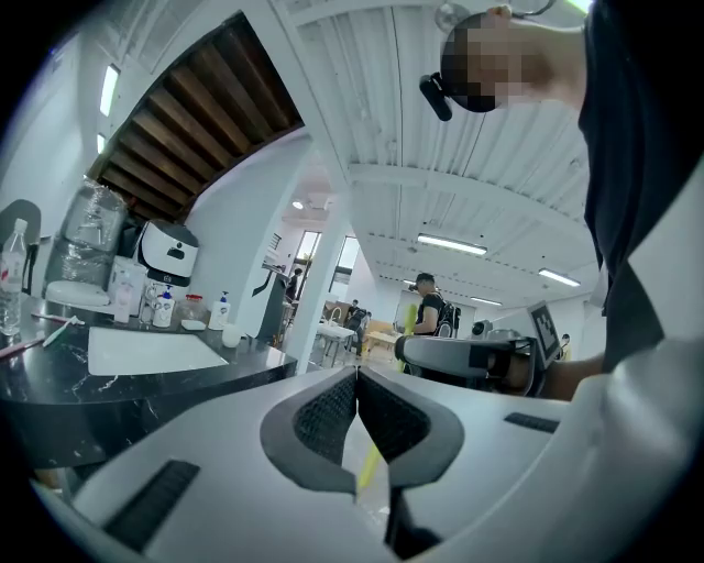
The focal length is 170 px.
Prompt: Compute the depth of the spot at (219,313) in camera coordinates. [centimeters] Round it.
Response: 68 centimetres, roughly.

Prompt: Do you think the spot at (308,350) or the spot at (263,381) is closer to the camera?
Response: The spot at (263,381) is the nearer one.

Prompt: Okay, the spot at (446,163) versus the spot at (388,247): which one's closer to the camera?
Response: It's the spot at (446,163).

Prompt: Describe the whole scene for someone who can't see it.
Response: A wide fisheye view shows a bright indoor space with white walls, ceiling strip lights and the underside of a brown staircase. On the left is a counter with a basin and assorted bottles, while a gripper's jaws fill the lower foreground. A person with a blurred face leans in at the right, and other people are in the background.

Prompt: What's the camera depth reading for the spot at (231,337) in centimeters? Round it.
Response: Maybe 57 centimetres.

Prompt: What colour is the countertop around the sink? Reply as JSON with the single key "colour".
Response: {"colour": "black"}

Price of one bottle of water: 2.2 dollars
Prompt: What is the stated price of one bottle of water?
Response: 2.2 dollars

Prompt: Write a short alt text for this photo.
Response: Fisheye view from a gripper beside a bathroom-style counter in a bright room with several people.

